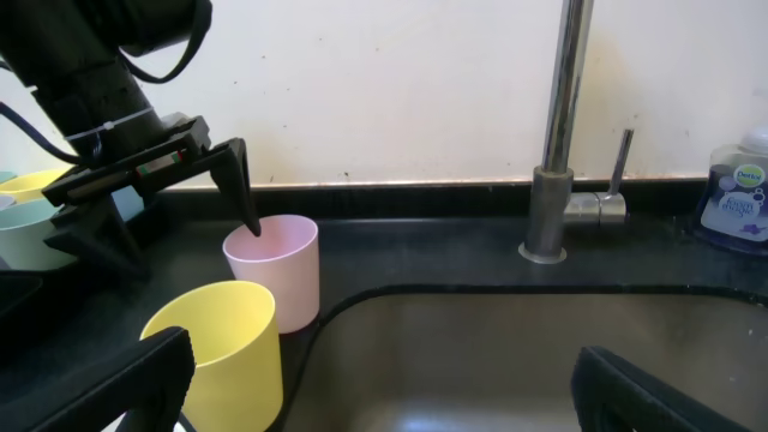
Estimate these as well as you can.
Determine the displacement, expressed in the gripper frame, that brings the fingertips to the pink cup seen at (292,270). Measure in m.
left: 0.073, then down: 0.101, then forward: 0.177
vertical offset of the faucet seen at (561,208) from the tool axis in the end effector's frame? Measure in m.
down: 0.094
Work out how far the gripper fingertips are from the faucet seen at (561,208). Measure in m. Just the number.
0.336
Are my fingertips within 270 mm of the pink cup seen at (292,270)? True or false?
true
